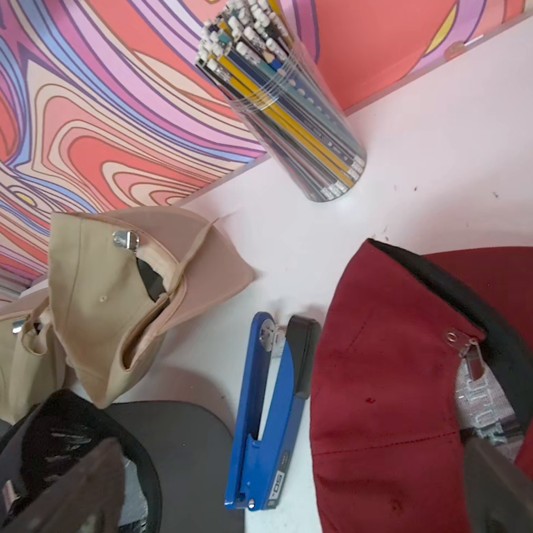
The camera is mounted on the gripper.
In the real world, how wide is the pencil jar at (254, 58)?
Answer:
The pencil jar at (254, 58): about 81 mm.
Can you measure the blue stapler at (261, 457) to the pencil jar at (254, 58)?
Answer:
They're about 301 mm apart.
